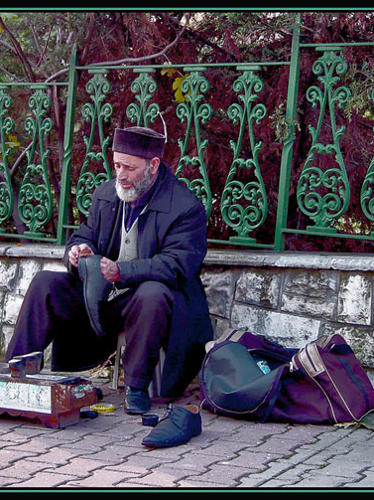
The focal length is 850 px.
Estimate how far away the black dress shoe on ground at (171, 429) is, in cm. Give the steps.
Endpoints: (149, 431), (202, 431)
Actual span ≈ 24.7 cm
Span in pixels = 202 − 149 = 53 px
Depth = focal length × actual span / span in pixels = 850 × 24.7 / 53 = 396.1 cm
